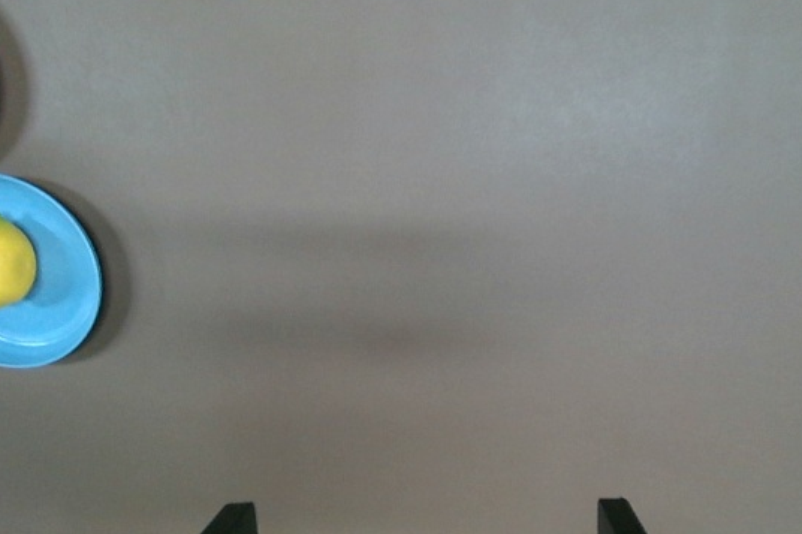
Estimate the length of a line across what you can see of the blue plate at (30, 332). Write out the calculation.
True size ≈ 18.0 cm
Edge pixels: (43, 190), (43, 364)
Apparent size = 364 - 190 = 174 px
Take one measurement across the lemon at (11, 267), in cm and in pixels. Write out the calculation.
True size ≈ 7.6 cm
Edge pixels: (11, 223), (11, 302)
Apparent size = 302 - 223 = 79 px
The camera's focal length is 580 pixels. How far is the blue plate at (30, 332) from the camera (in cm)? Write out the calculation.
Depth = focal length × true size / apparent size = 580 × 18.0 / 174 = 60.0 cm
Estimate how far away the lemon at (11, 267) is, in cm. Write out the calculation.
Depth = focal length × true size / apparent size = 580 × 7.6 / 79 = 55.8 cm
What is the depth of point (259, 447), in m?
0.632
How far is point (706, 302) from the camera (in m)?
0.573
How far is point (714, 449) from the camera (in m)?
0.610
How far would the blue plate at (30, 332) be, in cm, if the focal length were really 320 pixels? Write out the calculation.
Depth = focal length × true size / apparent size = 320 × 18.0 / 174 = 33.1 cm
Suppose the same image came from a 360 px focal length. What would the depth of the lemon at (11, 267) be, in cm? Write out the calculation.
Depth = focal length × true size / apparent size = 360 × 7.6 / 79 = 34.6 cm
